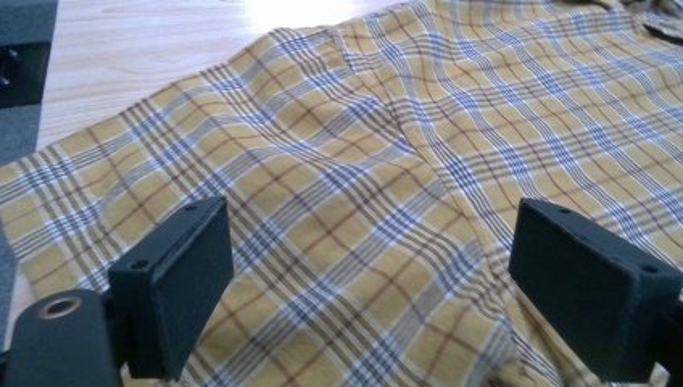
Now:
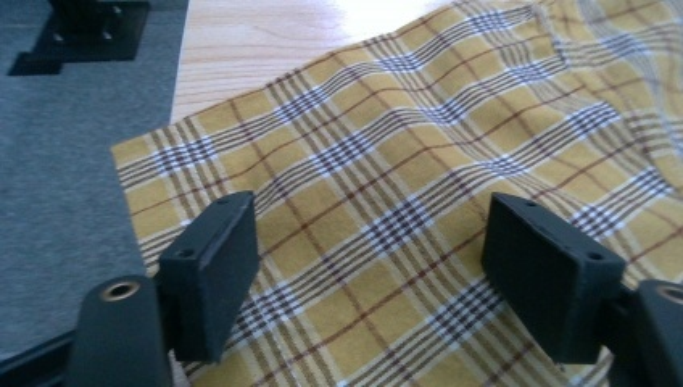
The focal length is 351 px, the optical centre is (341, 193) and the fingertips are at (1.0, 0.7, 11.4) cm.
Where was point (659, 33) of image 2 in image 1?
[414, 41]
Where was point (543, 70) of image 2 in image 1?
[336, 76]
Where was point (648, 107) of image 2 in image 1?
[401, 94]
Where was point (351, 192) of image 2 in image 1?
[175, 175]
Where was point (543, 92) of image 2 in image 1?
[334, 92]
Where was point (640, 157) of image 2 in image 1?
[396, 129]
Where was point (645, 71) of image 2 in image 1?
[402, 69]
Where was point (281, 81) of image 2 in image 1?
[131, 109]
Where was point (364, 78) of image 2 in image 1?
[195, 97]
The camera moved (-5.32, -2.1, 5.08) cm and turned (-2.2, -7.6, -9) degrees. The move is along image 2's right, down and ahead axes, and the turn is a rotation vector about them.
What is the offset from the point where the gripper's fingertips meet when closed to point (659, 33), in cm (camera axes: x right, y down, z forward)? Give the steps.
Match in image 1: (414, 41)
Lens distortion: small
Corrected for the turn = (414, 41) rotated by (2.2, 7.6, 9) degrees = (492, 36)
Disparity in x = 492 - 659 = -167 px
Pixels from centre = 492 - 341 = 151 px
Depth = (focal length * move right - pixels from centre * move ahead) / disparity = (351 * (-5.32) - 151 * 5.08) / (-167) = (-1867.32 - 767.08) / (-167) = -2634.4 / (-167) = 15.8 cm
Right of the camera = (x - centre x) * depth / focal length = (659 - 341) * 15.8 / 351 = 14.3 cm
Down from the camera = (y - centre y) * depth / focal length = (33 - 193) * 15.8 / 351 = -7.2 cm
Offset = (right, down, depth) - fingertips = (14.3, -7.2, 15.8) - (1.0, 0.7, 11.4) = (13.3, -7.9, 4.4) cm
Between the fingers? no
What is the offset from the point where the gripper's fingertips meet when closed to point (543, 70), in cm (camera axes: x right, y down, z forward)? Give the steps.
Match in image 1: (336, 76)
Lens distortion: small
Corrected for the turn = (336, 76) rotated by (2.2, 7.6, 9) degrees = (403, 64)
Disparity in x = 403 - 543 = -140 px
Pixels from centre = 403 - 341 = 62 px
Depth = (focal length * move right - pixels from centre * move ahead) / disparity = (351 * (-5.32) - 62 * 5.08) / (-140) = (-1867.32 - 314.96) / (-140) = -2182.28 / (-140) = 15.6 cm
Right of the camera ≈ 9.1 cm
Down from the camera ≈ -5.6 cm
Offset = (right, down, depth) - fingertips = (9.1, -5.6, 15.6) - (1.0, 0.7, 11.4) = (8.1, -6.3, 4.2) cm
Between the fingers? no
